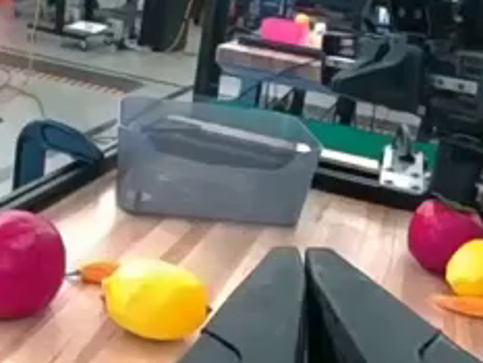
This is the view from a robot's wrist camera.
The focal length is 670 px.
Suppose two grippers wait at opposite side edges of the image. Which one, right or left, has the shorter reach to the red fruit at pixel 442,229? Right.
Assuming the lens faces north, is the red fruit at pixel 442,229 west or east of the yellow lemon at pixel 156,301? East.
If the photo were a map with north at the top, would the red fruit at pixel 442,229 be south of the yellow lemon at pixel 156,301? No.
